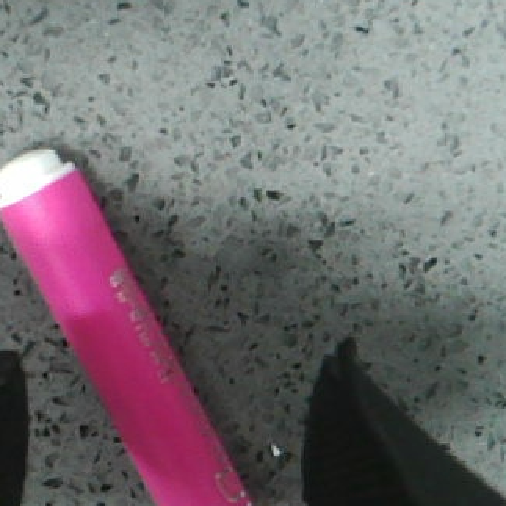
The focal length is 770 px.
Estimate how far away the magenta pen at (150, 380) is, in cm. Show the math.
Actual span ≈ 1.4 cm
Opposite edges: (106, 404), (179, 365)
Apparent span = √((179 − 106)² + (404 − 365)²) = 83 px
Distance = focal length × actual span ÷ apparent span = 770 × 1.4 ÷ 83 = 13.0 cm
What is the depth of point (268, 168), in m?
0.145
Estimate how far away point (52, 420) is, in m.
0.143
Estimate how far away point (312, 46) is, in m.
0.145
